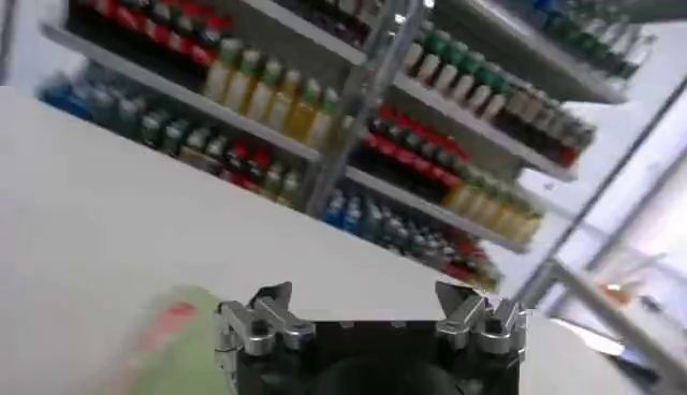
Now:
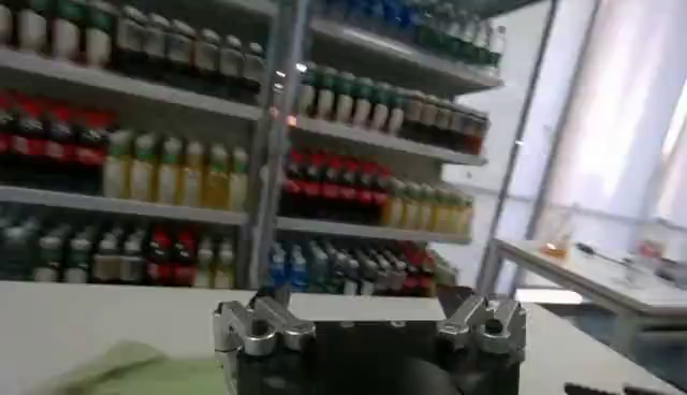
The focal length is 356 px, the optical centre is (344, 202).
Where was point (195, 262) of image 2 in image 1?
[263, 181]
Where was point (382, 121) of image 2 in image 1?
[479, 104]
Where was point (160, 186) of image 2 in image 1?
[252, 102]
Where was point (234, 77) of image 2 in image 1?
[348, 14]
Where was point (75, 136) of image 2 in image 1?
[194, 34]
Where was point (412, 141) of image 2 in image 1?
[503, 133]
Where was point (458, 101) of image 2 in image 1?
[566, 106]
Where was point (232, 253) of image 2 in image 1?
[296, 185]
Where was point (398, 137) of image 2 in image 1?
[490, 125]
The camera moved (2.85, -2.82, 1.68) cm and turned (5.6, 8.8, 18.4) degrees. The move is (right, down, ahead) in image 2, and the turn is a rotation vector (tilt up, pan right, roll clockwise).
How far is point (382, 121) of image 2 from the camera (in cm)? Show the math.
Match in image 1: (479, 104)
Lens distortion: small
Without the rotation = (479, 104) rotated by (-5.6, -8.8, -18.4) degrees = (388, 116)
Disparity in x = 388 - 382 = 6 px, too small to triangulate
Depth by eye ≈ 136.7 cm
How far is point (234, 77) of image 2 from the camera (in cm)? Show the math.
Match in image 1: (348, 14)
Lens distortion: small
Without the rotation = (348, 14) rotated by (-5.6, -8.8, -18.4) degrees = (242, 69)
Disparity in x = 242 - 234 = 8 px, too small to triangulate
Depth by eye ≈ 116.5 cm
